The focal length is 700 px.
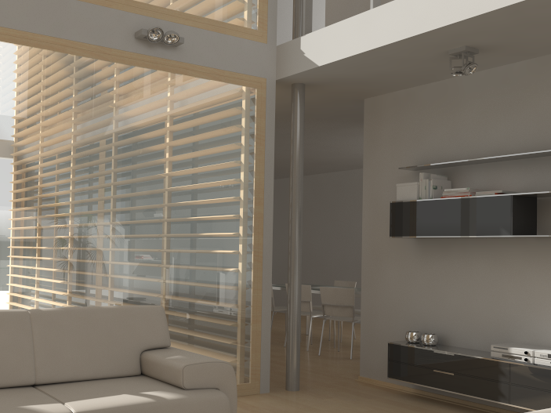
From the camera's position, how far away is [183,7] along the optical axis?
5568mm

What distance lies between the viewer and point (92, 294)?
501 cm

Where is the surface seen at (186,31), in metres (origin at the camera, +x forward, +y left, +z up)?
(5.57, 0.71, 1.39)

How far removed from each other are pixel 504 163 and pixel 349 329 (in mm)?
6079

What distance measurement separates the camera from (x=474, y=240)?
5.65 m

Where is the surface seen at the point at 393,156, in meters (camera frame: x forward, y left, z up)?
(6.43, -1.07, 0.46)

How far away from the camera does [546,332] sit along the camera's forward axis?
5100mm

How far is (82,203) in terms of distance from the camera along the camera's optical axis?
5.00 metres

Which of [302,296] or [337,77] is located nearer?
[337,77]

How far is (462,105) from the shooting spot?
584 cm

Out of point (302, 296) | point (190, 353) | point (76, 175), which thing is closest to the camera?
point (190, 353)

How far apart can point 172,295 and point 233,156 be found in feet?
4.18

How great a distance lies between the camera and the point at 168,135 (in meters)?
5.44

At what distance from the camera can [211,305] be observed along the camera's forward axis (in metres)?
5.61

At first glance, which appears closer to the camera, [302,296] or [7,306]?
[7,306]

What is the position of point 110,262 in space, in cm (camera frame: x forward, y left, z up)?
(510, 123, -42)

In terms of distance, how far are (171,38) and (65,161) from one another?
1.28m

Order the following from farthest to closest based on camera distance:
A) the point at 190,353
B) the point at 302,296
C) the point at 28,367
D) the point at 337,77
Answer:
the point at 302,296 > the point at 337,77 > the point at 190,353 > the point at 28,367

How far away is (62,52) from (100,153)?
30.0 inches

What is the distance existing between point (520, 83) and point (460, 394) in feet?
7.92

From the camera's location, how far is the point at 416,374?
566cm

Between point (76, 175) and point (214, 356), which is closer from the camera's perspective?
point (76, 175)

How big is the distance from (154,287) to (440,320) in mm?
2420
